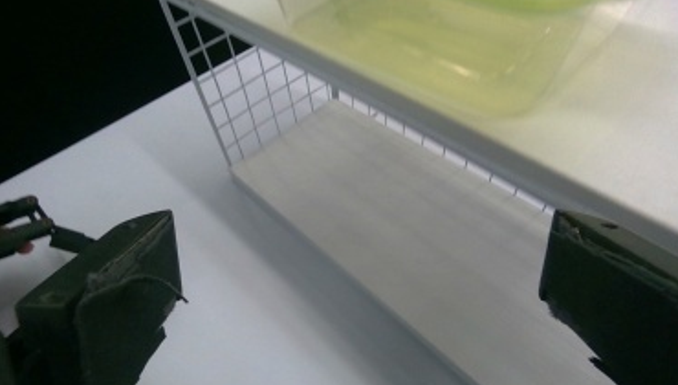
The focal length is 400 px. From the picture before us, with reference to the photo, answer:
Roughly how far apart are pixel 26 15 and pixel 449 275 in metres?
1.164

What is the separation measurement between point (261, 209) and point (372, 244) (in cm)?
12.1

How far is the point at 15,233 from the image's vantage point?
296 mm

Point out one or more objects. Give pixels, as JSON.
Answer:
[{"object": "green container", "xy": [449, 39]}]

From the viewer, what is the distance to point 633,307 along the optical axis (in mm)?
68

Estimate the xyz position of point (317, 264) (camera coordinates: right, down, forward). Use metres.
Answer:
(-0.018, 0.062, 0.342)

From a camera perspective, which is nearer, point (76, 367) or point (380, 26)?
point (76, 367)

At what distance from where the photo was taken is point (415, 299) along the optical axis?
29.7cm

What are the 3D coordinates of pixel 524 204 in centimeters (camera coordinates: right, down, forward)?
(15.9, 1.0, 34.5)

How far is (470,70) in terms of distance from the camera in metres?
0.142

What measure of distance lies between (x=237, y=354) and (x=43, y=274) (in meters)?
0.216

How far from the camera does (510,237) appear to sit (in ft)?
1.068

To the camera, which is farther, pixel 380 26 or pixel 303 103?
pixel 303 103

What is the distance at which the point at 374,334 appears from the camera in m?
0.298

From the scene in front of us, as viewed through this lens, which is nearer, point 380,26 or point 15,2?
point 380,26

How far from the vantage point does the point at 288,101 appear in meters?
0.494

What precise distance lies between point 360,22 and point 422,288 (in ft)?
0.676

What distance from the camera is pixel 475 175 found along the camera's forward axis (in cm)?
37.3
